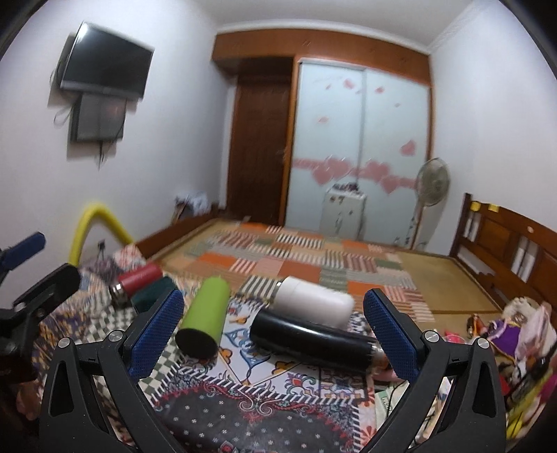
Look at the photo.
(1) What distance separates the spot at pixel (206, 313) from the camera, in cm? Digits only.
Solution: 30
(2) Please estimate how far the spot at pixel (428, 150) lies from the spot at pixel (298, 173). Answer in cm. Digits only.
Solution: 148
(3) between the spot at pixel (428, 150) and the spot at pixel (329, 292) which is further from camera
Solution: spot at pixel (428, 150)
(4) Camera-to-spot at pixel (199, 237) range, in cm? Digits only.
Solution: 124
